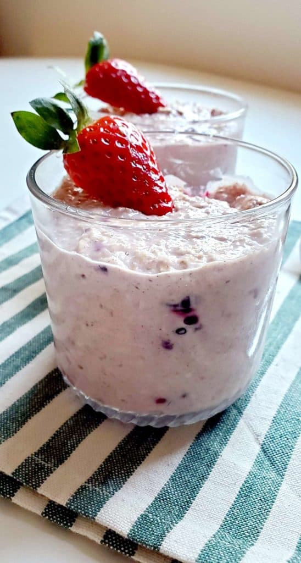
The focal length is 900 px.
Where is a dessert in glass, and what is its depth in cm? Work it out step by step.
Position in the image: (156, 265)
Edges: (122, 119), (187, 423)
Size in the image = √((187 − 122)² + (423 − 119)²) = 311 px
Actual size ≈ 9.9 cm
Distance from the camera = focal length × actual size ÷ size in the image = 900 × 9.9 ÷ 311 = 28.6 cm
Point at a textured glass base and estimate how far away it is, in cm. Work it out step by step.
Position in the image: (157, 416)
Edges: (64, 380), (238, 397)
Size in the image = √((238 − 64)² + (397 − 380)²) = 175 px
Actual size ≈ 5.8 cm
Distance from the camera = focal length × actual size ÷ size in the image = 900 × 5.8 ÷ 175 = 29.8 cm
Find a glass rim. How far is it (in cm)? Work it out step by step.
Position in the image: (211, 91)
Edges: (155, 82), (245, 112)
Size in the image = √((245 − 155)² + (112 − 82)²) = 95 px
Actual size ≈ 4.8 cm
Distance from the camera = focal length × actual size ÷ size in the image = 900 × 4.8 ÷ 95 = 45.5 cm
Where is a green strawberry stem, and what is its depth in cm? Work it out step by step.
Position in the image: (53, 121)
Edges: (18, 130), (88, 114)
Size in the image = √((88 − 18)² + (130 − 114)²) = 72 px
Actual size ≈ 2.3 cm
Distance from the camera = focal length × actual size ÷ size in the image = 900 × 2.3 ÷ 72 = 28.8 cm
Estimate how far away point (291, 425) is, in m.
0.31
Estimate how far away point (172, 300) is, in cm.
27.0
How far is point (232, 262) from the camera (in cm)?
27.1
